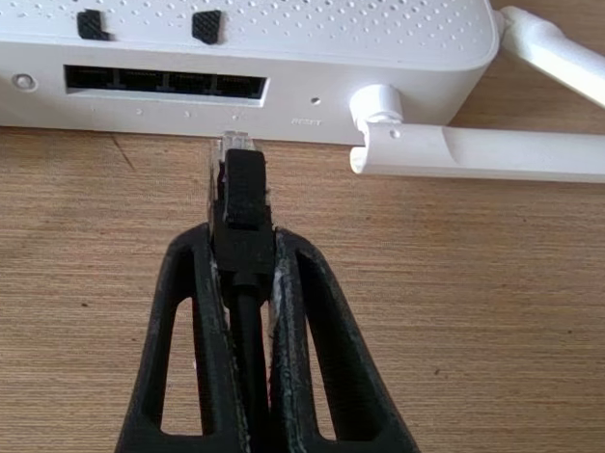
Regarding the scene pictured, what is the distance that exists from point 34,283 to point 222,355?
0.081 meters

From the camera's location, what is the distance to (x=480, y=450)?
153mm

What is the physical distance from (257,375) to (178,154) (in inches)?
3.84

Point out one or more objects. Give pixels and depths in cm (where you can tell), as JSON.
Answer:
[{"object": "ethernet cable", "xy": [240, 210]}, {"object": "router", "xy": [119, 8], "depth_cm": 16.0}]

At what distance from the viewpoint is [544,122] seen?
22.3 centimetres

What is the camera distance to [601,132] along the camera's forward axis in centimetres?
22.6

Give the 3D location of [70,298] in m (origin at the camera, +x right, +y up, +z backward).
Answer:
(-0.058, -0.018, -0.150)

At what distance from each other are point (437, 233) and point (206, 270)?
0.095m

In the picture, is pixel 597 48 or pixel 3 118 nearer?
pixel 3 118

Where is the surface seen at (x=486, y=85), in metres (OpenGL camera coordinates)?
(0.059, 0.046, -0.226)

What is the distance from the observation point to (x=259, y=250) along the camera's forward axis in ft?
0.372

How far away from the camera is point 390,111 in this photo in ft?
0.577

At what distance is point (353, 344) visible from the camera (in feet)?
0.309

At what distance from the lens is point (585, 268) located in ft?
0.624

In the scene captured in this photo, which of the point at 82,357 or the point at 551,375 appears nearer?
the point at 82,357

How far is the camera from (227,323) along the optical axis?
0.326ft

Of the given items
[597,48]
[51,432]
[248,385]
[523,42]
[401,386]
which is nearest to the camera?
[248,385]

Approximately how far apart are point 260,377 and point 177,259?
0.026 m
